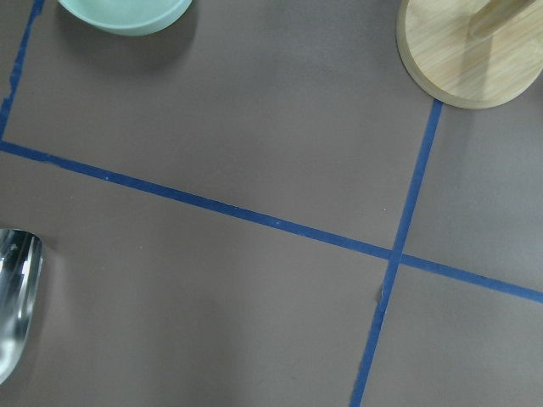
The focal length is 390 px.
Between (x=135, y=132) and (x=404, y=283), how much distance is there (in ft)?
0.980

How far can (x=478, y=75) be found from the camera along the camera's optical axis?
375 mm

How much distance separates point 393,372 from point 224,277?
18.7cm

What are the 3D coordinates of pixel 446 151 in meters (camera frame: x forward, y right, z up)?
(0.384, 0.171, 0.050)

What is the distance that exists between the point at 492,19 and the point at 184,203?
1.062 ft

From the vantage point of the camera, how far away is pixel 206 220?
37.8 cm

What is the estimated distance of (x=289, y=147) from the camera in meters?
0.381

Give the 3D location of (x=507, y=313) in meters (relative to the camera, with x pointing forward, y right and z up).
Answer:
(0.382, 0.230, -0.109)

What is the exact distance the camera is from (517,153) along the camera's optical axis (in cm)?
38.6

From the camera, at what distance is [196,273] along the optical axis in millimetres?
377

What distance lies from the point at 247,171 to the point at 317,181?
2.72 inches

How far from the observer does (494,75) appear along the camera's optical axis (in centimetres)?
37.5

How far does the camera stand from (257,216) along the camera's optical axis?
0.380 metres

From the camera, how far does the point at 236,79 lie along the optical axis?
38.2 cm

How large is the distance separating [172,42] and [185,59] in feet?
0.068

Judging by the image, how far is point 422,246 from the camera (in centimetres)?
38.2

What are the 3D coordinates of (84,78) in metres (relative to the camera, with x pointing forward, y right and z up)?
(0.379, -0.182, 0.120)

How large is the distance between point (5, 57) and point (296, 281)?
1.169 feet
